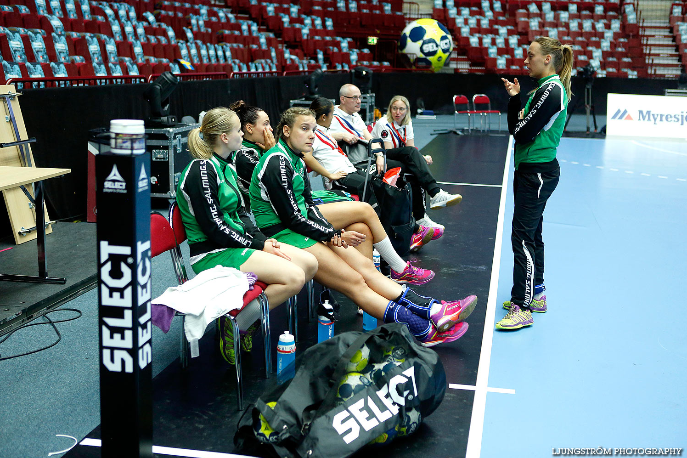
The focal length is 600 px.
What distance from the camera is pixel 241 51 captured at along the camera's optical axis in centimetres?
1343

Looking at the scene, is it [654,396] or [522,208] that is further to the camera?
[522,208]

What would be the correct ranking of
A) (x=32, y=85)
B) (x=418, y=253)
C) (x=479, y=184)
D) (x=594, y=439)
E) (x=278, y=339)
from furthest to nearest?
1. (x=479, y=184)
2. (x=32, y=85)
3. (x=418, y=253)
4. (x=278, y=339)
5. (x=594, y=439)

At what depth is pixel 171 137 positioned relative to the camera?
6.12 m

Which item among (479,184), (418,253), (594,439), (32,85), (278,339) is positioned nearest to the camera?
(594,439)

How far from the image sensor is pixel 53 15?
8.99 metres

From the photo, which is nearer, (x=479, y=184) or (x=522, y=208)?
(x=522, y=208)

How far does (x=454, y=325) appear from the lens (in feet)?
11.4

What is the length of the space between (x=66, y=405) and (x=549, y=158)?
2883 millimetres

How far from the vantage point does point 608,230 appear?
5959 millimetres

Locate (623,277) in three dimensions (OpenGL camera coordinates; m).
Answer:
(2.15, -0.37, -4.63)

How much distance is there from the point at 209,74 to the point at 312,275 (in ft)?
22.6

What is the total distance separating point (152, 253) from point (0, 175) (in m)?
1.60

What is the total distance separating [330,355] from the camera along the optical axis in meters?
2.46

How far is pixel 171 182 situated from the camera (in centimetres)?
619

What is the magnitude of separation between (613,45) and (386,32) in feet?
24.9

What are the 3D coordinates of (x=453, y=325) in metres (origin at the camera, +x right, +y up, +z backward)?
(0.63, -0.55, -3.46)

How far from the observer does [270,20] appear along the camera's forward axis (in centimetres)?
1714

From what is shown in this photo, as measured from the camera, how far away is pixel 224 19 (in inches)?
604

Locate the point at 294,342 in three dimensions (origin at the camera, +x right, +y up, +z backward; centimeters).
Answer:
(-24, -56, -299)

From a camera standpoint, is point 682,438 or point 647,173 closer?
point 682,438

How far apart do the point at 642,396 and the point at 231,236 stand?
7.13 feet

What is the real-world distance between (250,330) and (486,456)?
1.39 meters
